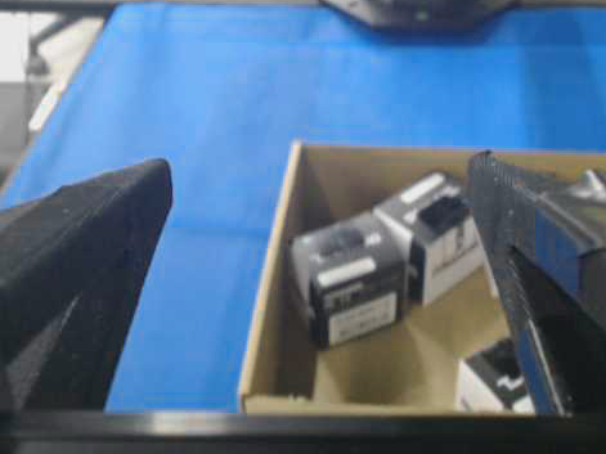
<question>110 mm of clearance, enough for the black box at 348,266? Write 1 for yes and 0 for no.</question>
<answer>1</answer>
<question>Depth reading at the black box at 348,266 (millimetres)? Answer in a sentence.</question>
<answer>The distance between the lens and the black box at 348,266 is 481 mm.</answer>
